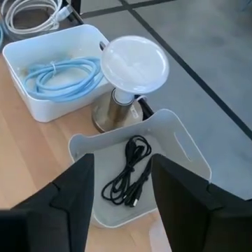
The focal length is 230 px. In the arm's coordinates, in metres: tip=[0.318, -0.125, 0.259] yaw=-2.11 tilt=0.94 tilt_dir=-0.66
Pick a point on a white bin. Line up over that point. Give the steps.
White bin: at (178, 140)
Going straight down, the gripper lands at: (79, 235)
Offset right in the image ≈ 0.158 m
Offset up in the image ≈ 0.146 m
Image right, in the arm's axes = (cos(yaw), sin(yaw)) = (cos(-2.11), sin(-2.11)) = (-0.513, -0.858)
Image up, in the arm's axes = (-sin(yaw), cos(yaw)) = (0.858, -0.513)
Move = offset right · image right + offset up · image up = 0.158 · (-0.513, -0.858) + 0.146 · (0.858, -0.513) = (0.044, -0.210) m
Target = tip + move = (0.318, -0.125) + (0.044, -0.210) = (0.362, -0.335) m
Distance to move = √(0.044² + (-0.210)²) = 0.215 m
Lined up before the move (within 0.02 m)? 0.215 ≥ 0.02, so no
